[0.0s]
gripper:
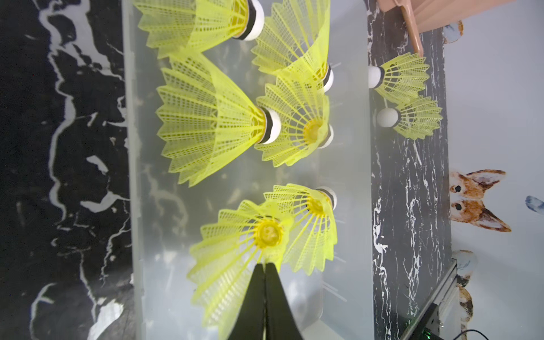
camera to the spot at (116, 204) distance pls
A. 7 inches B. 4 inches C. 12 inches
B.
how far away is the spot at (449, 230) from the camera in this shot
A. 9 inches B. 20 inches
B.
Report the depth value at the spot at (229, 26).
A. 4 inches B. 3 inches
A.
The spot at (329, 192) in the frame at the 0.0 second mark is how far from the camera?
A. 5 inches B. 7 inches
B.
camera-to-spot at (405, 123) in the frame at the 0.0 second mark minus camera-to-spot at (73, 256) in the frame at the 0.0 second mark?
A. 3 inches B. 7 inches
B.
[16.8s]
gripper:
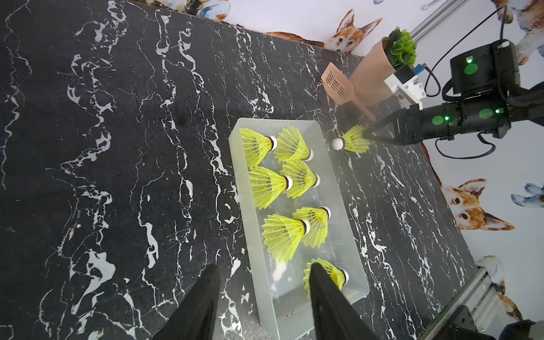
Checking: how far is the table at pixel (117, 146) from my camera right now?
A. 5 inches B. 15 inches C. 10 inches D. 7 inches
C.
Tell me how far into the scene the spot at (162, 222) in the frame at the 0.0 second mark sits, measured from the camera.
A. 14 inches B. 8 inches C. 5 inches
C.
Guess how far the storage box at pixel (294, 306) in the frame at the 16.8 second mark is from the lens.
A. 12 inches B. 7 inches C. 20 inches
A.
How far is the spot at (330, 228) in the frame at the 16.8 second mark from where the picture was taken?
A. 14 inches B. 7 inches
A.
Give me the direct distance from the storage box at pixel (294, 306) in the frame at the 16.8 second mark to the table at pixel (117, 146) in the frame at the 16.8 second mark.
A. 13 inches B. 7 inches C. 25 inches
A.
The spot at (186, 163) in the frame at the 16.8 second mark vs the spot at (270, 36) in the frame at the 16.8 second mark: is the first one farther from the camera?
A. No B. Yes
A.
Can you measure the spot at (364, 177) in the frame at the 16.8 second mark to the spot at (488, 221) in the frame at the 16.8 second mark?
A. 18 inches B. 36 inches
A.
